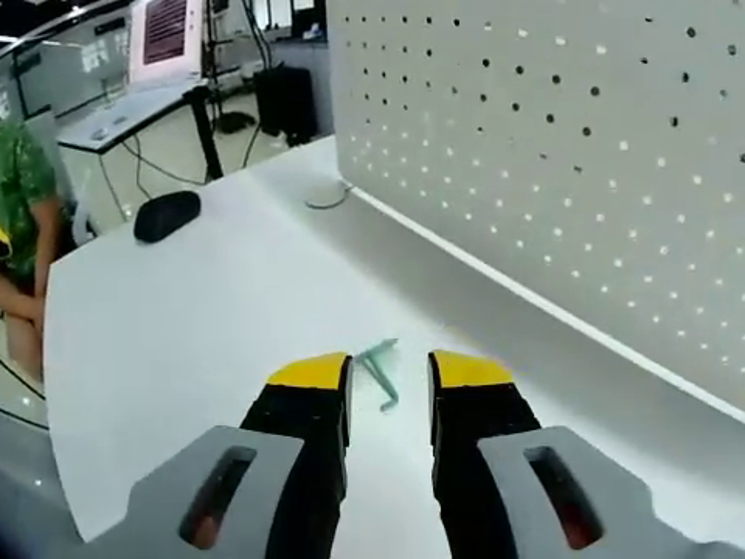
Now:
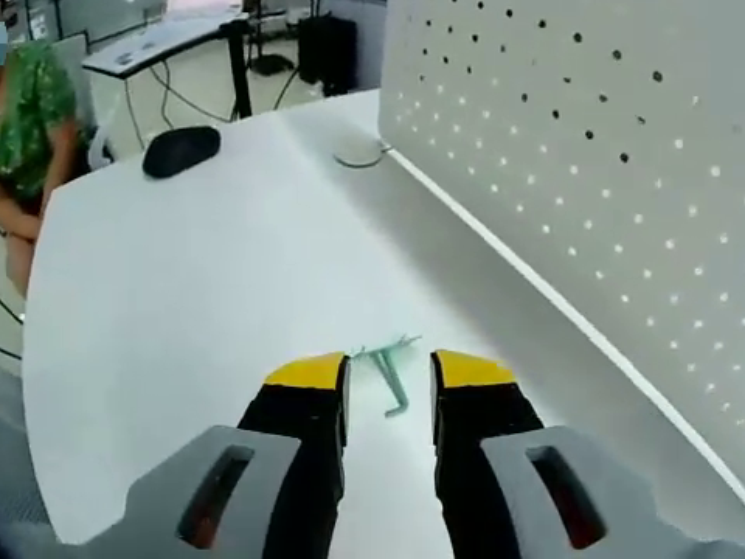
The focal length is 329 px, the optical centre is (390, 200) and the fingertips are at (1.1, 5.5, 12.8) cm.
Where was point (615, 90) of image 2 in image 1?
[559, 110]
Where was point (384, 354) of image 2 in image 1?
[374, 362]
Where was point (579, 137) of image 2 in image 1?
[535, 159]
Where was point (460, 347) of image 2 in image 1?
[455, 349]
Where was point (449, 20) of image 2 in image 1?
[385, 67]
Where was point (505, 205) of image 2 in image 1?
[477, 228]
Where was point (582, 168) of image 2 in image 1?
[543, 185]
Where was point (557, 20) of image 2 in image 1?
[496, 56]
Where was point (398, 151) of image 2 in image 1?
[360, 189]
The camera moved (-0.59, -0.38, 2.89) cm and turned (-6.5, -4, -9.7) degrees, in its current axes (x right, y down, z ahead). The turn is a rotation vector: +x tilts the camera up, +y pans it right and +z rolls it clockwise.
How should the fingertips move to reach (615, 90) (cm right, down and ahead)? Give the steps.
Match in image 1: (559, 110)
Lens distortion: too large to triangulate
Depth by eye ≈ 14.1 cm
Right of the camera ≈ 12.3 cm
Down from the camera ≈ -6.0 cm
From the fingertips = (right, down, depth) − fingertips = (12.3, -6.0, 14.1) − (1.1, 5.5, 12.8) = (11.2, -11.5, 1.3) cm
If I closed now, would that point be between the fingertips? no
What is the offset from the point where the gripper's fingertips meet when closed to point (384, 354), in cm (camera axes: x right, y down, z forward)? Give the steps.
Match in image 1: (374, 362)
Lens distortion: too large to triangulate
Depth by eye ≈ 17.9 cm
Right of the camera ≈ -0.4 cm
Down from the camera ≈ 9.1 cm
From the fingertips = (right, down, depth) − fingertips = (-0.4, 9.1, 17.9) − (1.1, 5.5, 12.8) = (-1.5, 3.6, 5.1) cm
If I closed now, would that point be between the fingertips? no
